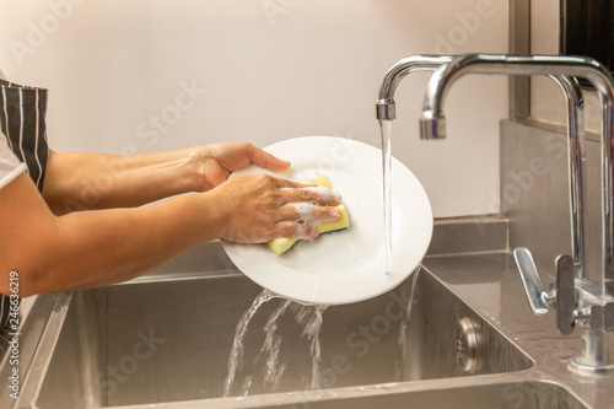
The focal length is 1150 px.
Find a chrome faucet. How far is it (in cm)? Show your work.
Position in the image: (572, 134)
Endpoints: (393, 65), (582, 181)
Apparent span = sqrt((582 - 393)^2 + (181 - 65)^2) = 222 px
Actual span: about 21.0 cm
Distance from the camera = focal length * actual span / apparent span = 1150 * 21.0 / 222 = 108.8 cm
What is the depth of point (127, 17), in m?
1.495
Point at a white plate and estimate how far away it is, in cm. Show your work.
Position in the image: (350, 247)
Endpoints: (274, 291), (407, 168)
Apparent span = sqrt((407 - 274)^2 + (291 - 168)^2) = 181 px
Actual span: about 20.6 cm
Distance from the camera = focal length * actual span / apparent span = 1150 * 20.6 / 181 = 130.9 cm
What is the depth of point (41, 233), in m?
1.067
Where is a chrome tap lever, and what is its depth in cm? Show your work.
Position in the image: (565, 295)
Endpoints: (565, 254), (566, 334)
Apparent span = sqrt((566 - 565)^2 + (334 - 254)^2) = 80 px
Actual span: about 7.5 cm
Distance from the camera = focal length * actual span / apparent span = 1150 * 7.5 / 80 = 107.8 cm
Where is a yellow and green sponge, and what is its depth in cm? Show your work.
Position in the image: (321, 226)
Endpoints: (275, 253), (341, 204)
Apparent span = sqrt((341 - 275)^2 + (253 - 204)^2) = 82 px
Actual span: about 9.2 cm
Distance from the camera = focal length * actual span / apparent span = 1150 * 9.2 / 82 = 129.0 cm
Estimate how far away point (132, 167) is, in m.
1.415
